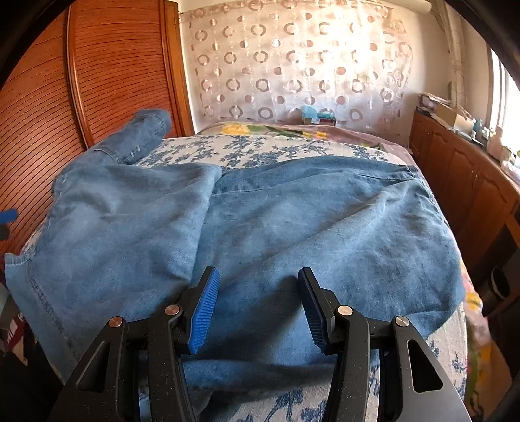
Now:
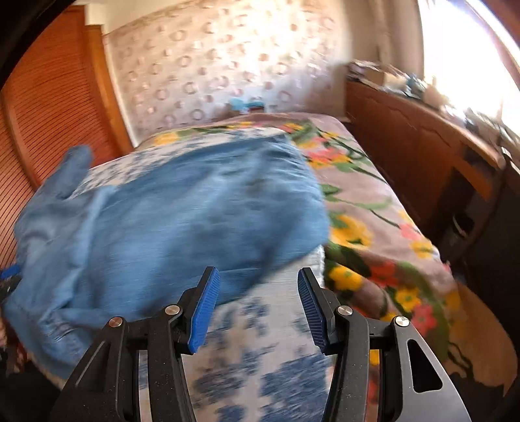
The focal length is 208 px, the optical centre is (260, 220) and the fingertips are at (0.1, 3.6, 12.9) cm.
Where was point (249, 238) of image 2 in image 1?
[425, 281]
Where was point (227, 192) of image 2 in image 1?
[389, 221]
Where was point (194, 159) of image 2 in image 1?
[331, 167]
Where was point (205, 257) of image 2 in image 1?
[385, 297]
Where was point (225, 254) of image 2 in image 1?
[406, 298]
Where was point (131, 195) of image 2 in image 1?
[260, 189]
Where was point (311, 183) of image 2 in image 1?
[449, 231]
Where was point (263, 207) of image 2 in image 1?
[427, 248]
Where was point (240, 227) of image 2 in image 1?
[414, 267]
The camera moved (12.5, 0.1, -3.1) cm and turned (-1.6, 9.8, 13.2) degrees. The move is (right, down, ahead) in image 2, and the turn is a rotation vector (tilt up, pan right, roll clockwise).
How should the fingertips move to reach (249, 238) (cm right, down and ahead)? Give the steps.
Match in image 1: (425, 281)
Lens distortion: too large to triangulate
Estimated depth ≈ 17.2 cm
Right of the camera = (x - centre x) * depth / focal length = (249 - 260) * 17.2 / 208 = -0.9 cm
Down from the camera = (y - centre y) * depth / focal length = (238 - 220) * 17.2 / 208 = 1.5 cm
From the fingertips = (right, down, depth) - fingertips = (-0.9, 1.5, 17.2) - (0.1, 3.6, 12.9) = (-1.0, -2.1, 4.3) cm
Is that point where the fingertips would close? no
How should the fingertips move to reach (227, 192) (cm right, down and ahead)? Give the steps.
Match in image 1: (389, 221)
Lens distortion: too large to triangulate
Estimated depth ≈ 21.7 cm
Right of the camera = (x - centre x) * depth / focal length = (227 - 260) * 21.7 / 208 = -3.4 cm
Down from the camera = (y - centre y) * depth / focal length = (192 - 220) * 21.7 / 208 = -2.9 cm
From the fingertips = (right, down, depth) - fingertips = (-3.4, -2.9, 21.7) - (0.1, 3.6, 12.9) = (-3.5, -6.5, 8.8) cm
Is that point where the fingertips would close? no
